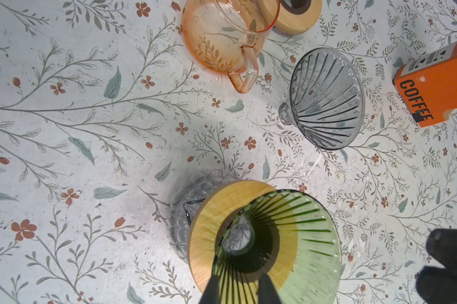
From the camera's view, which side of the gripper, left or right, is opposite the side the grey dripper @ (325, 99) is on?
left

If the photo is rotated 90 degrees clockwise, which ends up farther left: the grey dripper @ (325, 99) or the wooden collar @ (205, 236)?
the wooden collar

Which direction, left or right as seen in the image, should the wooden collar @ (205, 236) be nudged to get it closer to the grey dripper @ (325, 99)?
right

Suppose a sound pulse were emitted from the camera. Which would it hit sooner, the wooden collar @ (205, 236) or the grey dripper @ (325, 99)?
the wooden collar

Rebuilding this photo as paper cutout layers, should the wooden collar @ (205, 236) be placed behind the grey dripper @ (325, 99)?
no

